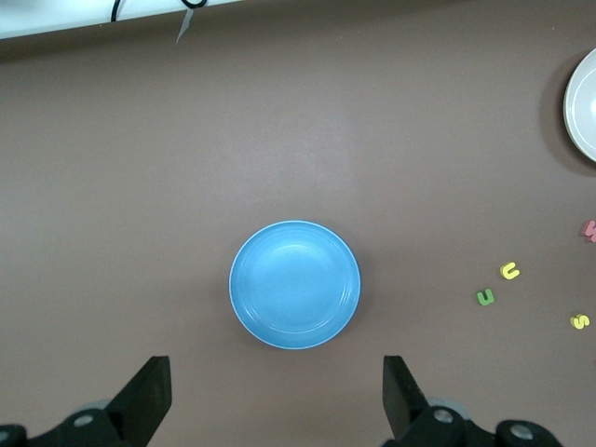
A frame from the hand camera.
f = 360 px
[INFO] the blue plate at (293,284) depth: 0.56 meters.
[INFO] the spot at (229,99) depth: 0.55 meters.
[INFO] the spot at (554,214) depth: 0.57 meters.
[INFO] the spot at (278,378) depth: 0.58 meters.
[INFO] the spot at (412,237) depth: 0.57 meters.
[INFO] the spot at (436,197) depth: 0.56 meters.
